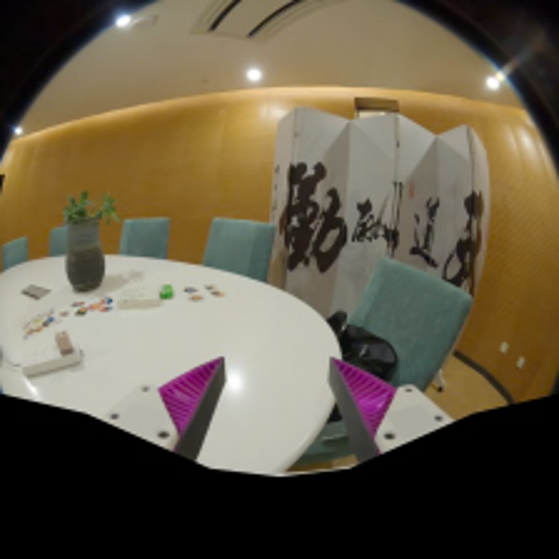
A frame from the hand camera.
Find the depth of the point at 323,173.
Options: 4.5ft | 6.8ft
4.5ft
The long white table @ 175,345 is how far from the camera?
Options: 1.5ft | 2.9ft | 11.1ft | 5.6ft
1.5ft
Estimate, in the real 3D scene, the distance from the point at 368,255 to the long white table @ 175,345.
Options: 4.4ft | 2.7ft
4.4ft
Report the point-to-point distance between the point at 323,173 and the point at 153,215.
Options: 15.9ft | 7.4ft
7.4ft
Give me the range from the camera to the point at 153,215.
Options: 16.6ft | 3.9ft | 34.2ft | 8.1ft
8.1ft
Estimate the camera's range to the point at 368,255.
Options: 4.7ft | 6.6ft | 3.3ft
4.7ft
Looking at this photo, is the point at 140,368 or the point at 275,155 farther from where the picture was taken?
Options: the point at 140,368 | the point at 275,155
the point at 275,155
